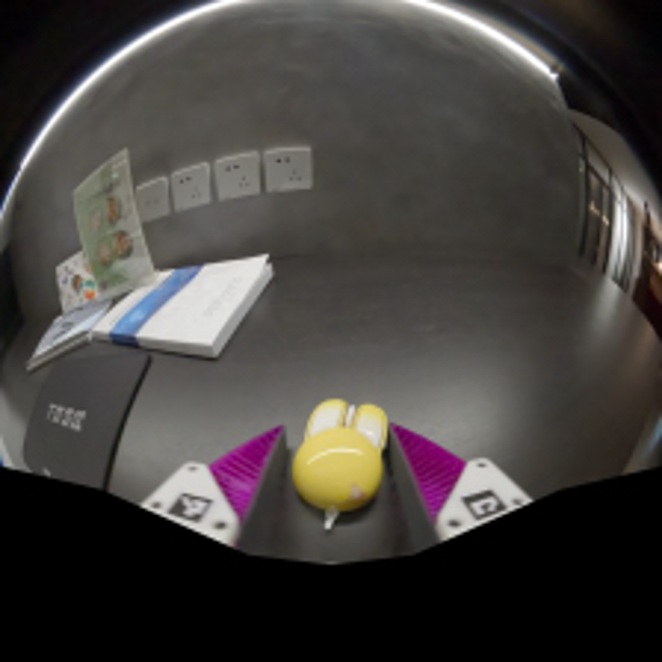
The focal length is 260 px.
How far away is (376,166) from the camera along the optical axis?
0.436 metres

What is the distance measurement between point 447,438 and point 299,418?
13.0 cm

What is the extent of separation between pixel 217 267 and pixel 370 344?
0.321 metres

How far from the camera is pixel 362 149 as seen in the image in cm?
41.3

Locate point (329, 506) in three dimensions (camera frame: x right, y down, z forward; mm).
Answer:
(-1, 114, 138)

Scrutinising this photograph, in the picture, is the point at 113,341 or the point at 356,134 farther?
the point at 356,134

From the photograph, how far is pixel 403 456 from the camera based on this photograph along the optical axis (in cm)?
11.9

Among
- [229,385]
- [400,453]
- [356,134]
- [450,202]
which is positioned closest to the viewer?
[400,453]

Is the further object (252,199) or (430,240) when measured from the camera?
(430,240)

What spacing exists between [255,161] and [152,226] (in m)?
0.273

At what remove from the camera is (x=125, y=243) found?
37.8 centimetres

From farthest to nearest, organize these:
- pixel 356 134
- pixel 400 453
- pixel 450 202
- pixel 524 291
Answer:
1. pixel 450 202
2. pixel 524 291
3. pixel 356 134
4. pixel 400 453

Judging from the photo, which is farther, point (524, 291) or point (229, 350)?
point (524, 291)

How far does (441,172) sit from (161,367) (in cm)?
61.9

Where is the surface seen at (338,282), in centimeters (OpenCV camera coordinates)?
(1.2, -8.2, 43.5)

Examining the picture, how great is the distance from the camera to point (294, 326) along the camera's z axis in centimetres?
33.1

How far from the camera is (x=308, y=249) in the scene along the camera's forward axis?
528mm

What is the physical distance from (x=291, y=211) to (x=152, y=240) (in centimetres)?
33.0

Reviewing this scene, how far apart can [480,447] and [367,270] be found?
368mm

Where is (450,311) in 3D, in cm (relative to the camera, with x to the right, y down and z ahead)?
(17.6, -2.7, 35.4)

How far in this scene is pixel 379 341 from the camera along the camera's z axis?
11.88 inches

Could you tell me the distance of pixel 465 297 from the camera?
390 millimetres

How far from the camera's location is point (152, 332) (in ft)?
0.945
